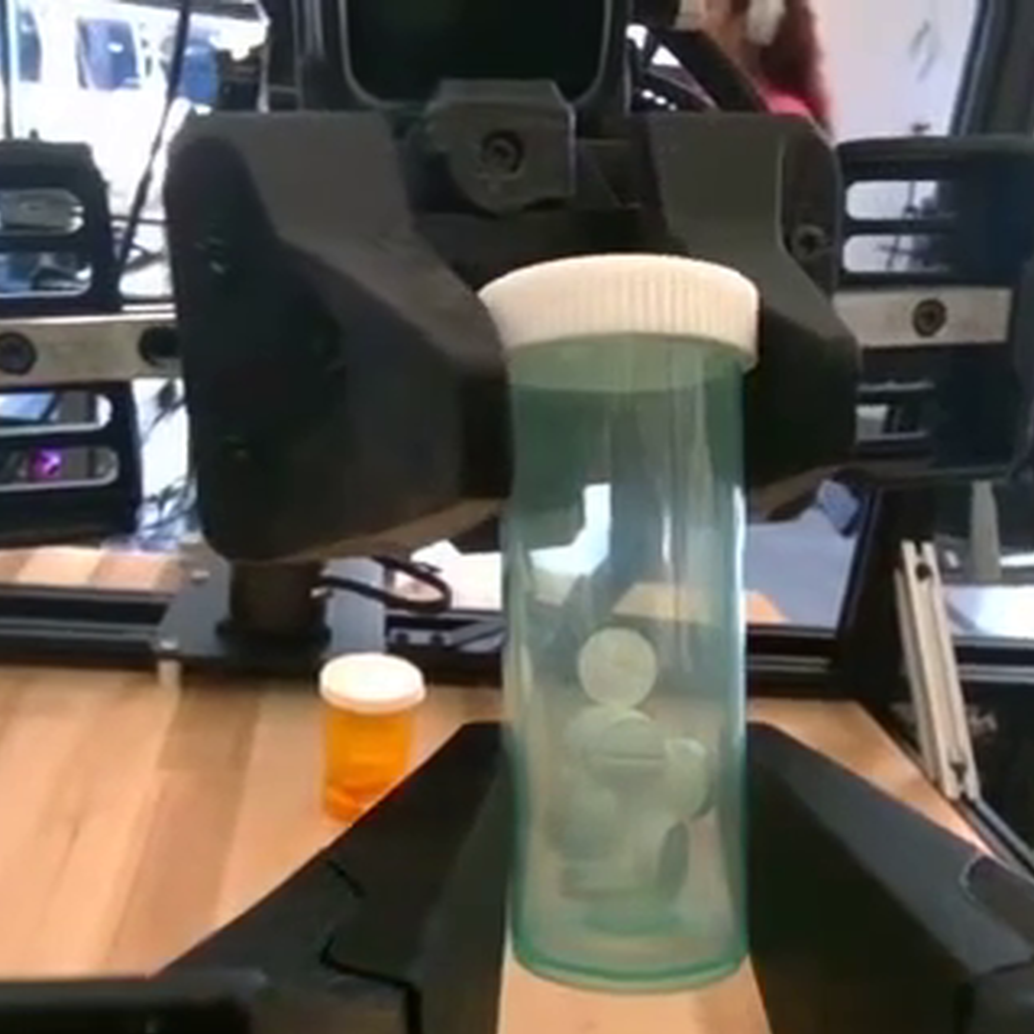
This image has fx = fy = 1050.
Any idea how wide the small teal bottle near 625,324 is?
Answer:
0.022 m.
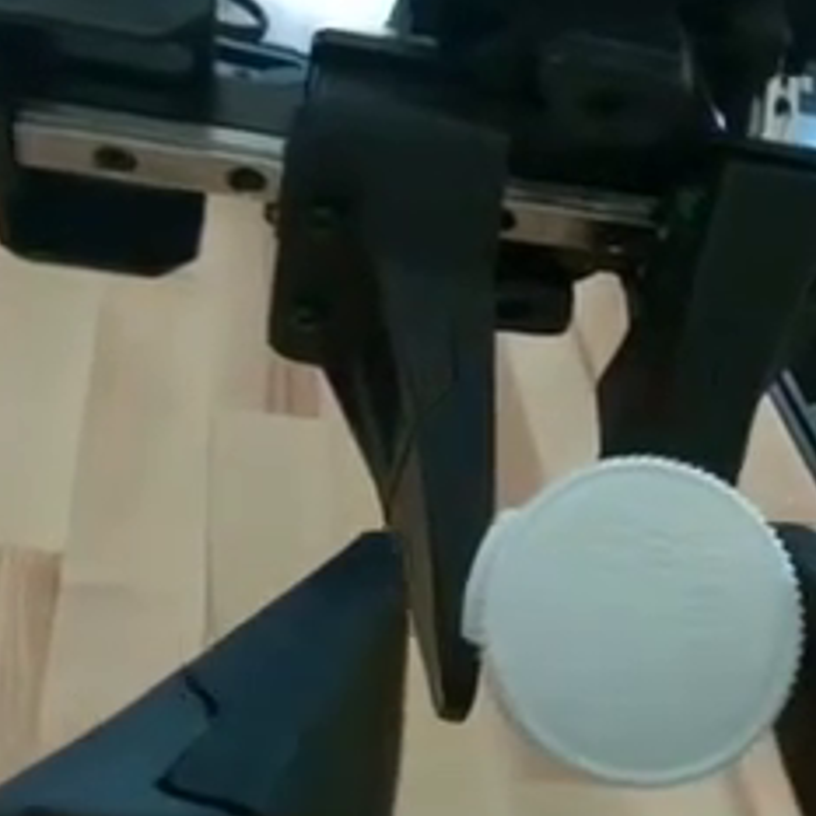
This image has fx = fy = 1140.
Any idea how wide the white cap near 632,593 is?
Answer:
0.025 m.
